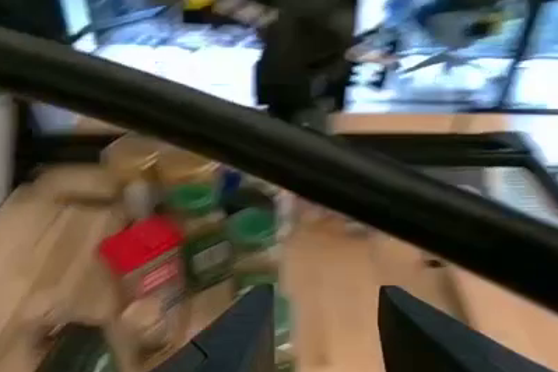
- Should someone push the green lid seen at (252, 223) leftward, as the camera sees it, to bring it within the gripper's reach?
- No
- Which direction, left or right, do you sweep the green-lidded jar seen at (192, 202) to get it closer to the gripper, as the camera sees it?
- Right
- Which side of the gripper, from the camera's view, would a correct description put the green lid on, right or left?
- Left
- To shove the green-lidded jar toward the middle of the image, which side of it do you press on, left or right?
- Left
